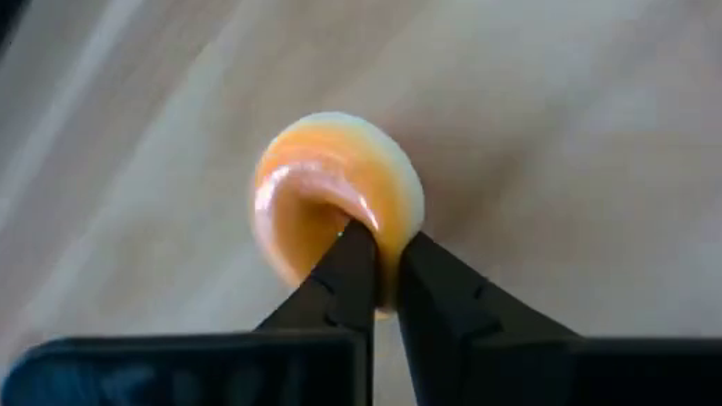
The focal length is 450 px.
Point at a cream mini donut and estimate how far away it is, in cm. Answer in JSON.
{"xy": [336, 175], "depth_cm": 9.8}
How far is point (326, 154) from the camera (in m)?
0.099
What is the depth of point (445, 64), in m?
0.107
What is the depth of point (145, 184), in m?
0.137
